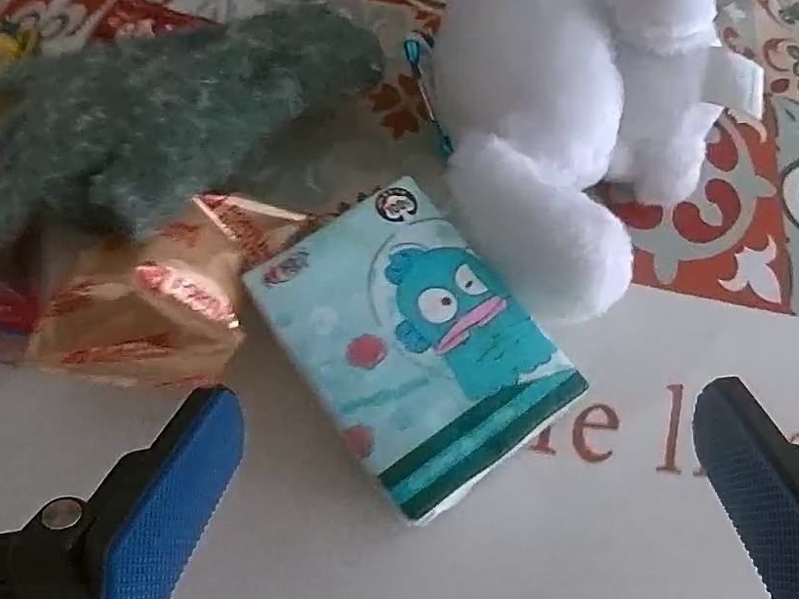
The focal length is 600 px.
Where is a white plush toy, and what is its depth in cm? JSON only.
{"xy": [568, 72], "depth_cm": 14.7}
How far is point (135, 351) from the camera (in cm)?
11.4
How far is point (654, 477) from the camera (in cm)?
14.5
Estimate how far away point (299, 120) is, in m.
0.196
